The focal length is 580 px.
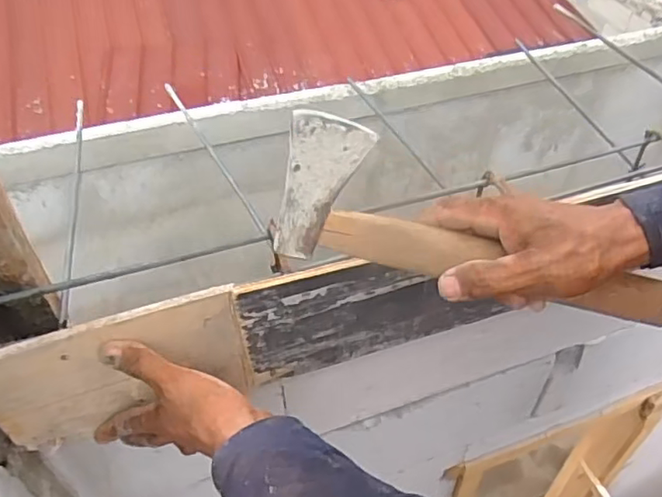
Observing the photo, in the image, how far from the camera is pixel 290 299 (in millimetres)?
489

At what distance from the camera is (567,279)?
0.376 meters

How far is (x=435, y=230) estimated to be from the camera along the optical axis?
40.4 centimetres

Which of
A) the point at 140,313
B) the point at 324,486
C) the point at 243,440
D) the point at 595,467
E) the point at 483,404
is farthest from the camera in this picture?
the point at 595,467

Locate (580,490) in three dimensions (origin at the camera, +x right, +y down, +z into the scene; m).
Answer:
(0.647, 0.626, 1.468)

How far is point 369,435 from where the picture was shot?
29.76 inches

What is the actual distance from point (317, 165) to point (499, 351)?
454 millimetres

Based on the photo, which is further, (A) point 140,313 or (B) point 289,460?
(A) point 140,313

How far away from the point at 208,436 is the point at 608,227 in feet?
1.040

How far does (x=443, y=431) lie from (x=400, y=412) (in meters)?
0.140

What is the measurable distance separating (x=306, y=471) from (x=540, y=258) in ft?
0.684

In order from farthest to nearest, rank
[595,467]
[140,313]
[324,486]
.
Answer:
1. [595,467]
2. [140,313]
3. [324,486]

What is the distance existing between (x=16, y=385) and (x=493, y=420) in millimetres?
680

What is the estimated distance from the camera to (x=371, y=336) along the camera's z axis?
1.877 ft

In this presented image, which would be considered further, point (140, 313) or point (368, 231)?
point (140, 313)

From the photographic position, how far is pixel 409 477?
3.078 feet

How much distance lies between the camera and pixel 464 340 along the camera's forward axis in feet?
2.249

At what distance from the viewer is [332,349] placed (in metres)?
0.568

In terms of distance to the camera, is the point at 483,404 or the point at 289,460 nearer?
the point at 289,460

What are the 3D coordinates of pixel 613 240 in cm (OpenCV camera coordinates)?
(19.0, -0.6, 37.9)

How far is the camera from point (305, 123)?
0.387 metres

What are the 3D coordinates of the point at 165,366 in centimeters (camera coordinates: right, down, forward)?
(-12.7, 9.1, 45.5)

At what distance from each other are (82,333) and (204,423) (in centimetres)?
11.4
